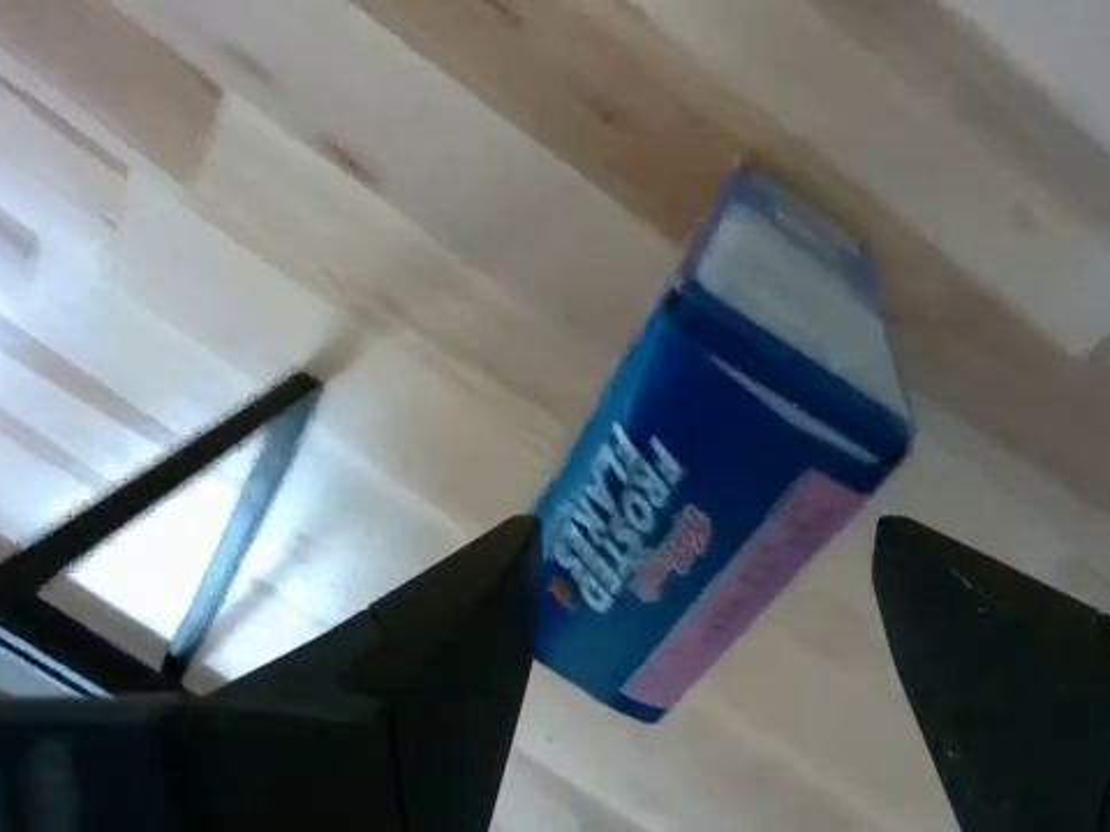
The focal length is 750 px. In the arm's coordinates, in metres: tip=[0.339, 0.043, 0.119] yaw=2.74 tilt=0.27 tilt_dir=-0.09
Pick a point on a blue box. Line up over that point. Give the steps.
Blue box: at (715, 440)
Where the gripper would land: (719, 552)
Gap right in the image ≈ -0.001 m
Gap up in the image ≈ 0.018 m
Image right, in the arm's axes = (cos(yaw), sin(yaw)) = (cos(2.74), sin(2.74)) = (-0.920, 0.391)
Image up, in the arm's axes = (-sin(yaw), cos(yaw)) = (-0.391, -0.920)
Move = gap right · image right + gap up · image up = -0.001 · (-0.920, 0.391) + 0.018 · (-0.391, -0.920) = (-0.006, -0.017) m
Goal = tip + move = (0.339, 0.043) + (-0.006, -0.017) = (0.333, 0.026) m
Distance to move = √((-0.006)² + (-0.017)²) = 0.018 m
Lined up already (within 0.02 m)? 0.018 < 0.02, so yes
